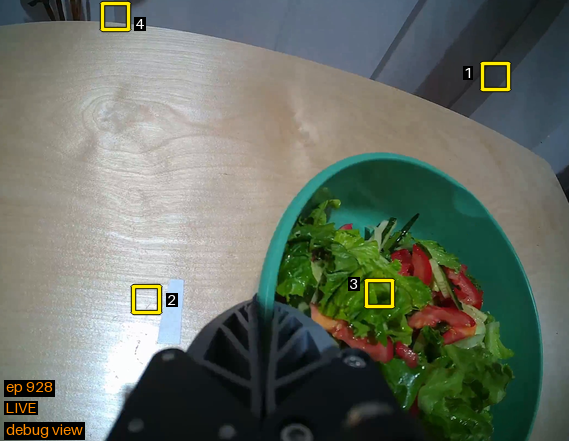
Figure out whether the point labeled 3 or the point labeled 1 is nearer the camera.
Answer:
the point labeled 3
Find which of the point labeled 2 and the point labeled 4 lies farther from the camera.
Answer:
the point labeled 4
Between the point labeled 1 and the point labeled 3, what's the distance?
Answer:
about 199.7 cm
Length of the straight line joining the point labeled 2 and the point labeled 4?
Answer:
about 144.6 cm
